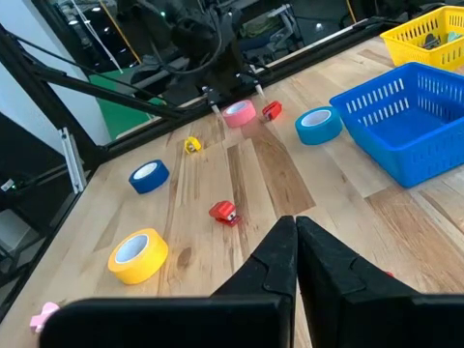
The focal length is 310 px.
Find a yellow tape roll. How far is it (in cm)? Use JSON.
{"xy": [139, 254], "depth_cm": 33.0}
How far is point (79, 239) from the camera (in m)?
0.478
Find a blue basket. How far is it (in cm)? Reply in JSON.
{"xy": [422, 114], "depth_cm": 37.4}
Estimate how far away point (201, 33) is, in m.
0.460
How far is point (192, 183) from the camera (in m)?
0.478
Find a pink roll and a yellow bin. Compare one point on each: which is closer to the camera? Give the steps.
Pink roll: at (240, 112), depth ~ 58.1 cm
Yellow bin: at (444, 23), depth ~ 49.8 cm
Compare the depths: 49.8 < 58.1
Answer: yellow bin
